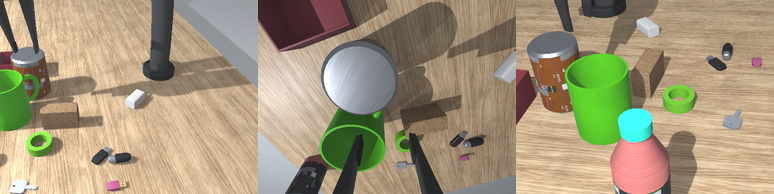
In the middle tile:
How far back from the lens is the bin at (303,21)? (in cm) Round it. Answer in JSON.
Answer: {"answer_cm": 19}
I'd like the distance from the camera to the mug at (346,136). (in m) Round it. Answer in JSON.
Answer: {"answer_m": 0.24}
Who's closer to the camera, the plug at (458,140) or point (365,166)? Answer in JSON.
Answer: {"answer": "point (365,166)"}
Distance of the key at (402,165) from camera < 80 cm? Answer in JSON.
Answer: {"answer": true}
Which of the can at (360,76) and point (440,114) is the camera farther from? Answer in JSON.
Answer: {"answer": "point (440,114)"}
